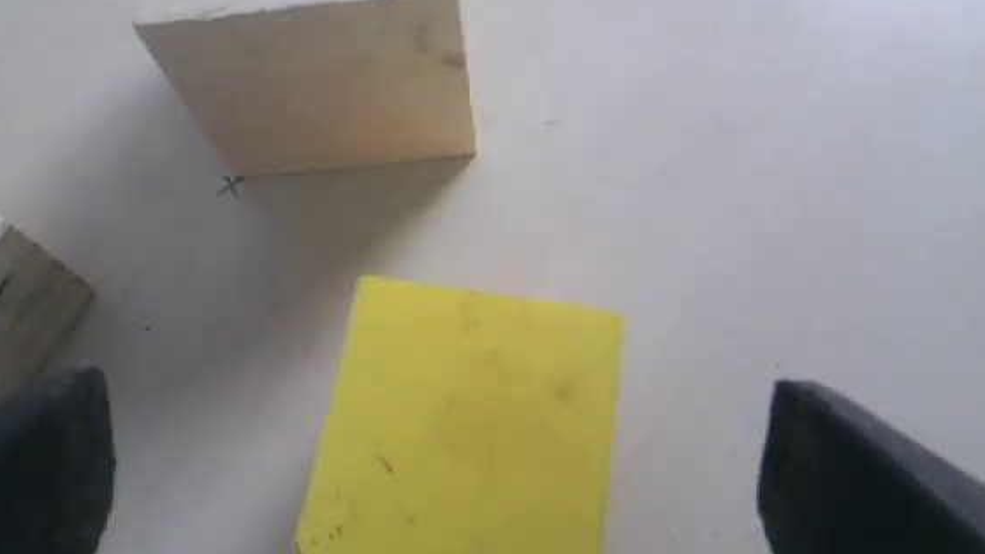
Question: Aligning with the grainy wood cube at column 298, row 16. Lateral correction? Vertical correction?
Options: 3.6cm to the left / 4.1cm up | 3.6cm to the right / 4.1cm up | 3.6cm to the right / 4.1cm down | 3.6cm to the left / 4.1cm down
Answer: 3.6cm to the left / 4.1cm up

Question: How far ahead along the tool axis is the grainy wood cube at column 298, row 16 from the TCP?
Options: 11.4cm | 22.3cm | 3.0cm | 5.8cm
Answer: 11.4cm

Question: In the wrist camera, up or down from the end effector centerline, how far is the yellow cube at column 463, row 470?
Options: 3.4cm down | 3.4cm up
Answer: 3.4cm down

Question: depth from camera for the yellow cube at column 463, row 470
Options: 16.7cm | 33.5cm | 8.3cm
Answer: 16.7cm

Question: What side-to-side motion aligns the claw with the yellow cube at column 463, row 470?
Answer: 0.3cm to the right

